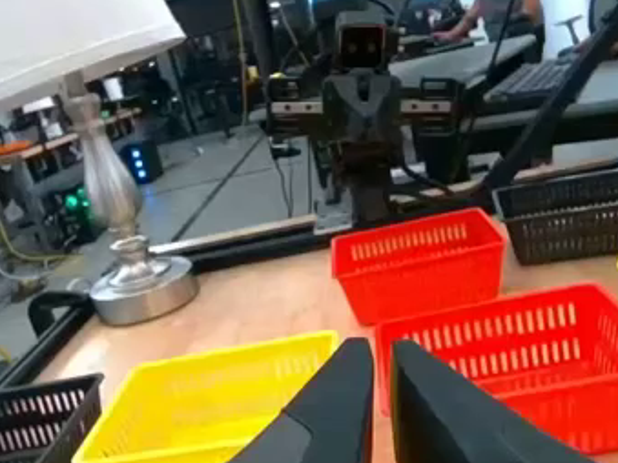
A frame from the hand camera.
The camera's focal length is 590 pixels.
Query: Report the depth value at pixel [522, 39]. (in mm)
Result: about 1436 mm
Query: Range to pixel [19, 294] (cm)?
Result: about 363.9 cm
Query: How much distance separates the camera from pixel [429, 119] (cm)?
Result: about 58.7 cm
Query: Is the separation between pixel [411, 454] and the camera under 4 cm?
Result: no
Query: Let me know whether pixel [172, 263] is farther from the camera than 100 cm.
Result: no
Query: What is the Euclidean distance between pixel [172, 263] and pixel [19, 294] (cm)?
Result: about 335.8 cm
